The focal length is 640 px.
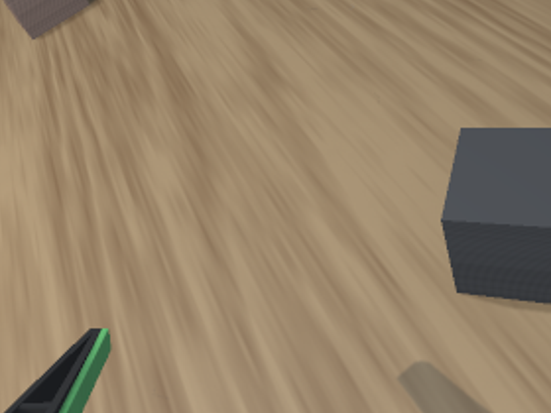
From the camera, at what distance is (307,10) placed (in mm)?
345

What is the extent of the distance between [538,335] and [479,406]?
0.091 feet

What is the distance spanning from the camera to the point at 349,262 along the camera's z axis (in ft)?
0.74

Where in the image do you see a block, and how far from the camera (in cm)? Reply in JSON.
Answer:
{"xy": [522, 213], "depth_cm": 17.4}

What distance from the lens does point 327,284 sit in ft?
0.73

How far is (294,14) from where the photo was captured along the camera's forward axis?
346mm

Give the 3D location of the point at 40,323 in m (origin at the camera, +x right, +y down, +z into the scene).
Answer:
(-0.094, 0.046, 0.254)

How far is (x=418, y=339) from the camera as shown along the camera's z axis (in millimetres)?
200

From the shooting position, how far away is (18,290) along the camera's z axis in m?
0.27

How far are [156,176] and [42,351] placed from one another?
9.1 centimetres

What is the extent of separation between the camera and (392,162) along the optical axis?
25.2 cm

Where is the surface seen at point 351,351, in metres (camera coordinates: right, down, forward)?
(0.024, 0.045, 0.205)

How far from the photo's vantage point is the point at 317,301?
220 mm
